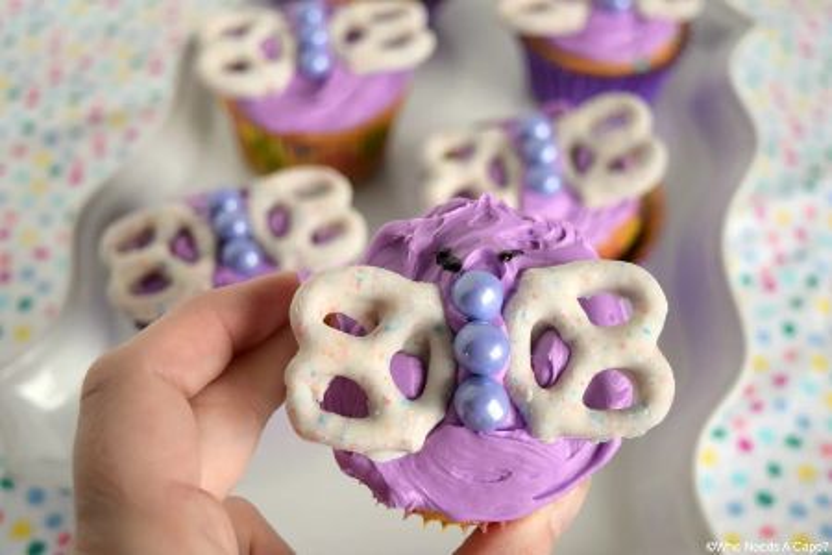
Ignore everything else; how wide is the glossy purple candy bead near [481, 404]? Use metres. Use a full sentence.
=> The breadth of the glossy purple candy bead near [481, 404] is about 0.012 m.
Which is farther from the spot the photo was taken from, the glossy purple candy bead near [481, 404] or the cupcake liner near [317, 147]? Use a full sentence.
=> Checking the glossy purple candy bead near [481, 404] against the cupcake liner near [317, 147], the farther from the camera turns out to be the cupcake liner.
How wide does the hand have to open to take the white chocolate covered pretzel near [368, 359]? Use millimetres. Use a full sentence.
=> The estimated width of the white chocolate covered pretzel near [368, 359] is 36 mm.
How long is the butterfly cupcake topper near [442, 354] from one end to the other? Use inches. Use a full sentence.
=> In real life, the butterfly cupcake topper near [442, 354] is about 3.2 in long.
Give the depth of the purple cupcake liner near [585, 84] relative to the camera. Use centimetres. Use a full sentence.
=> Measured from the camera, the purple cupcake liner near [585, 84] is 56.4 cm away.
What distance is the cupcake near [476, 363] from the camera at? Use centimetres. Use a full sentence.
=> Relative to the camera, the cupcake near [476, 363] sits at a depth of 31.6 cm.
